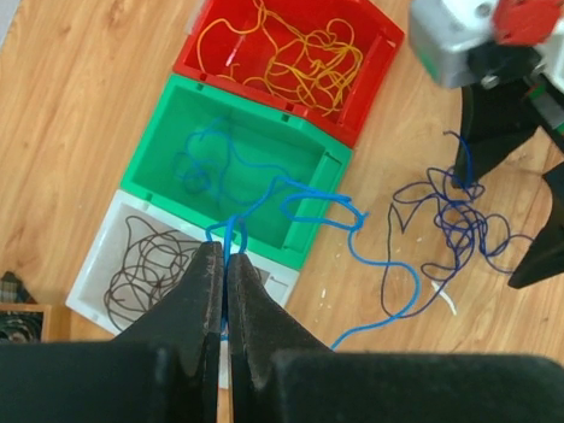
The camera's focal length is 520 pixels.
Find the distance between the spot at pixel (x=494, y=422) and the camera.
Relative to the camera, the spot at pixel (x=494, y=422) sits at a depth of 34 millimeters.
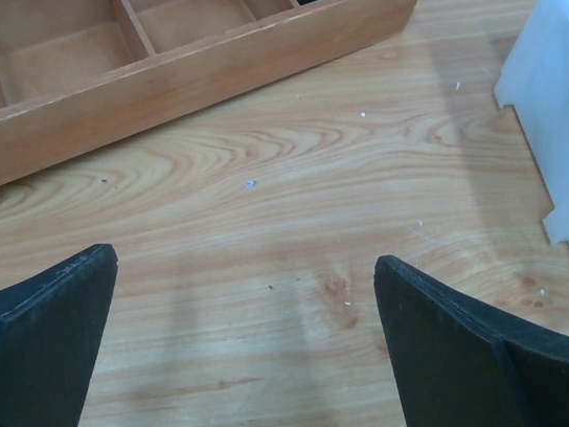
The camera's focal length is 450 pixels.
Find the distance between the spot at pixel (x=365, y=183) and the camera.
Relative to the camera, the spot at pixel (x=365, y=183) sits at a depth of 255 millimeters.
